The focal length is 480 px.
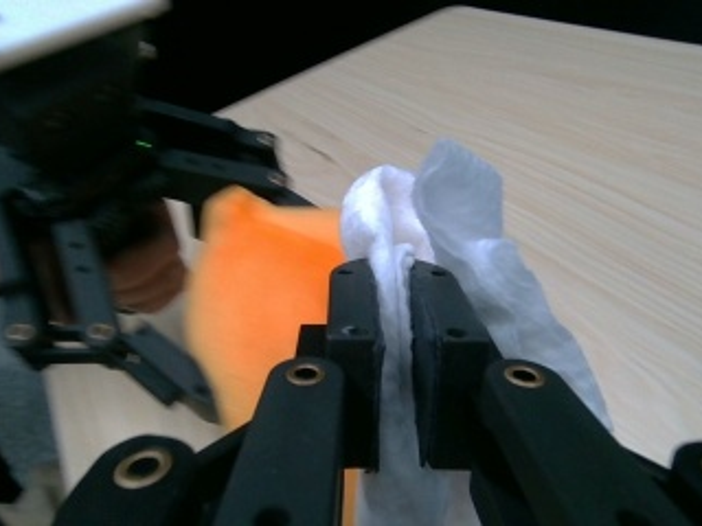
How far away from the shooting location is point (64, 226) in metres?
0.16

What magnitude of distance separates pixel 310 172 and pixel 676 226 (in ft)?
0.88

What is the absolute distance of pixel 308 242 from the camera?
134mm

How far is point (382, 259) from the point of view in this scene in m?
0.11

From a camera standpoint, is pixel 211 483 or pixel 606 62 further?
pixel 606 62

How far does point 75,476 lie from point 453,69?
19.08 inches

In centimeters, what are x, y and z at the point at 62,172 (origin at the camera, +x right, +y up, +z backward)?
(-10.2, 3.2, -16.6)

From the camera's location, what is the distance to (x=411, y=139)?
422mm

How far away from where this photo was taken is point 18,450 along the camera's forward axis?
105.7 cm

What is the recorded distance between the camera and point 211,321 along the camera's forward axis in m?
0.12

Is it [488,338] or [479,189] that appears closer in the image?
[488,338]

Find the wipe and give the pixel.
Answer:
(457,207)

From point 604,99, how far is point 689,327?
24.4 cm

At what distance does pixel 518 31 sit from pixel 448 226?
1.679 ft

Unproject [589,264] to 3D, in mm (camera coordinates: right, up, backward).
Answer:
(139, -1, -281)

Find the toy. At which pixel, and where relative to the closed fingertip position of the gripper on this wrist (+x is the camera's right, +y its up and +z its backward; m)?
(259, 286), offset (-0.030, 0.001, -0.011)

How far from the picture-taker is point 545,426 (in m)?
0.06

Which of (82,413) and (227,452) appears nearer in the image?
(227,452)

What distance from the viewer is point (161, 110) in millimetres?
186
